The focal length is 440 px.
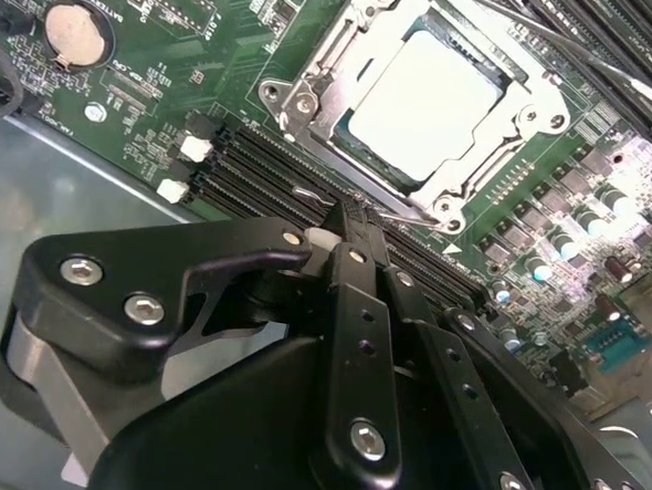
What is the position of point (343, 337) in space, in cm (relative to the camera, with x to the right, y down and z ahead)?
(0.3, 1.7, 8.1)

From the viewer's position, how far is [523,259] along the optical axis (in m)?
0.200

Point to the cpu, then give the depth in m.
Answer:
[430,92], 0.156 m

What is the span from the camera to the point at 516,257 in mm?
199

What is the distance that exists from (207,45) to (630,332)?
0.229m

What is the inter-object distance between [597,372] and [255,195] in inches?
7.50

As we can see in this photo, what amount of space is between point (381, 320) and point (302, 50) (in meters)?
0.109

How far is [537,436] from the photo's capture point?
0.092 metres

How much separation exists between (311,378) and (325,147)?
114mm

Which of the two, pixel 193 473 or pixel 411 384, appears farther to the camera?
pixel 411 384

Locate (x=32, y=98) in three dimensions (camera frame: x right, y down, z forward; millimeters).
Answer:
(-111, -55, 165)

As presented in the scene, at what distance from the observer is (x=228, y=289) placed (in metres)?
0.106

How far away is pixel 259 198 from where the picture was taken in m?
0.185

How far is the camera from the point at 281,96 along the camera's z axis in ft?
0.540

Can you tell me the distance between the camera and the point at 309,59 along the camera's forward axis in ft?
0.507

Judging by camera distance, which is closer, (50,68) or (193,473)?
(193,473)

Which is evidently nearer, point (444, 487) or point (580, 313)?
point (444, 487)

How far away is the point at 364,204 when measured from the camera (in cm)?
18.7
